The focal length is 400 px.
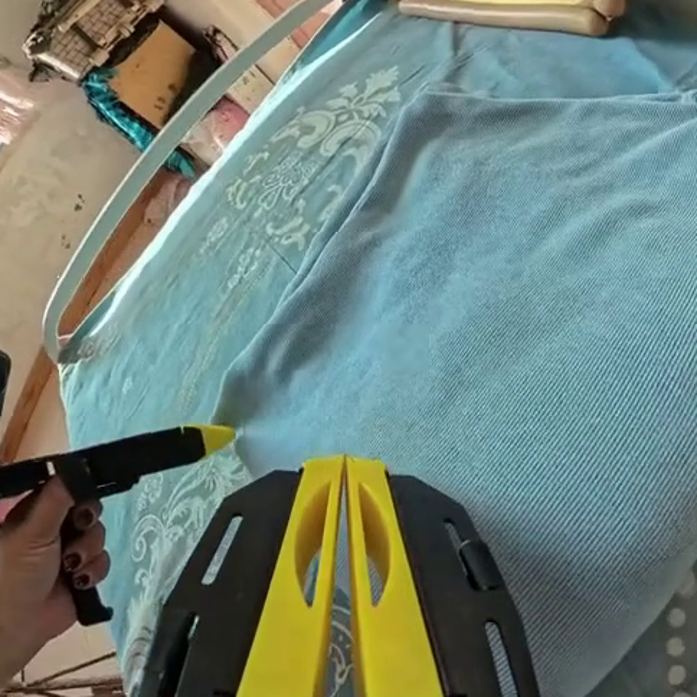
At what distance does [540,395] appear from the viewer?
29.1cm

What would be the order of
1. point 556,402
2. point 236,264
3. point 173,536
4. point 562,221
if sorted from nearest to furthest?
point 556,402 < point 562,221 < point 173,536 < point 236,264

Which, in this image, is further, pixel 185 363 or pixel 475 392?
pixel 185 363

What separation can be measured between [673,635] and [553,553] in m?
0.105

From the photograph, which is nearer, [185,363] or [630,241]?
[630,241]

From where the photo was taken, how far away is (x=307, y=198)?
60.1 centimetres

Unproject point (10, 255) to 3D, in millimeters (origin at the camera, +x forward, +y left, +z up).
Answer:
(2964, 3003, 1087)

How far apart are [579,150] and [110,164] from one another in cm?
385.2

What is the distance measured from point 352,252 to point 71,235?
152.53 inches

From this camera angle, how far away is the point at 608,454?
244 millimetres

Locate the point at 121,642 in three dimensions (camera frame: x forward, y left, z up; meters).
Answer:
(0.466, 0.382, -0.449)

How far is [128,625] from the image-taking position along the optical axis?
47.9 cm

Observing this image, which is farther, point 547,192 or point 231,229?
point 231,229

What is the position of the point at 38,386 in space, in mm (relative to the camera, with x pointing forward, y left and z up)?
(3619, 3334, -179)

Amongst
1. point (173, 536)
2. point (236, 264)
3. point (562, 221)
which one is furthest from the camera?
point (236, 264)

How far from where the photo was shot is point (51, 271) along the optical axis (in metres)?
3.284

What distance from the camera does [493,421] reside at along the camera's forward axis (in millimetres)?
299

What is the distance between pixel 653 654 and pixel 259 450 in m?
0.411

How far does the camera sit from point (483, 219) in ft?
1.331

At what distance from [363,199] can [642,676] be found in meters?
0.556

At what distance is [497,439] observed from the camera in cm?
29.0

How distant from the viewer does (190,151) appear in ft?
8.904

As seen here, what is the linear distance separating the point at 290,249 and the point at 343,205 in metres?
0.095
